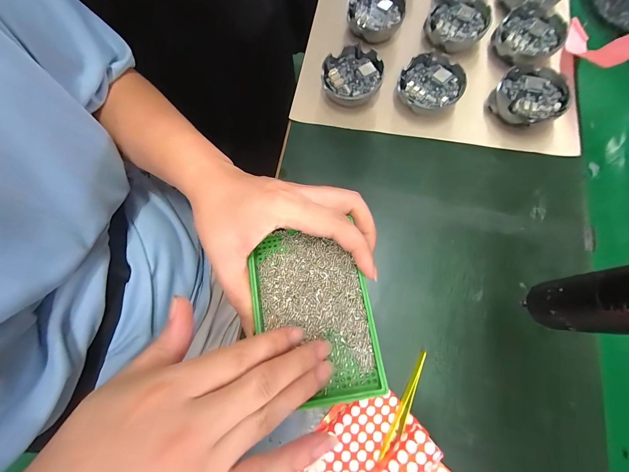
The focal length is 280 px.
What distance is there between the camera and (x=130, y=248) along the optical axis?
32.7 cm

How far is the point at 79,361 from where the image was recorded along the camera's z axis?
27.1 centimetres

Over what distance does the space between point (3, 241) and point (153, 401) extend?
16.4 centimetres

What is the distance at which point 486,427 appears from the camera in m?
0.243

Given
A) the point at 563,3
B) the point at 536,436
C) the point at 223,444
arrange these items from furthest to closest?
1. the point at 563,3
2. the point at 536,436
3. the point at 223,444

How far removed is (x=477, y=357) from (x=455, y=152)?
21.8cm

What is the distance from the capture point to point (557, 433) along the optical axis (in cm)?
24.2

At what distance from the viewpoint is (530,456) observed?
237 millimetres

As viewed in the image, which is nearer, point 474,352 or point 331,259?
point 331,259

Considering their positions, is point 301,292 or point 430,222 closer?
point 301,292

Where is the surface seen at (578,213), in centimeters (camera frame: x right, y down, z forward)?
(28.4, -2.5, 29.9)

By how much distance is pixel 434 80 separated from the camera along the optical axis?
316 millimetres

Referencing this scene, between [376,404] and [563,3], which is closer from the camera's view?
[376,404]

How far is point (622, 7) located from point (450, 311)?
44.0cm

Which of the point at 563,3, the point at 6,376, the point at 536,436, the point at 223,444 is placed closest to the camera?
the point at 223,444

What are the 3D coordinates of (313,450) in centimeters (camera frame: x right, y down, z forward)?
(-0.1, 12.1, 15.7)

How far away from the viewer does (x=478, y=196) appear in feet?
0.988

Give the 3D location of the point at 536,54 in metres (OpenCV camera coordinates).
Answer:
(0.251, -0.204, 0.313)

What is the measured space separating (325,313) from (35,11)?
1.013ft

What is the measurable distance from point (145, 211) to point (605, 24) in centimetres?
65.1

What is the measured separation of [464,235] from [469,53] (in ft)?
0.782

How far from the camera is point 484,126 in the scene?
346mm

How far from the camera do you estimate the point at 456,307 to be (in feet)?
0.898
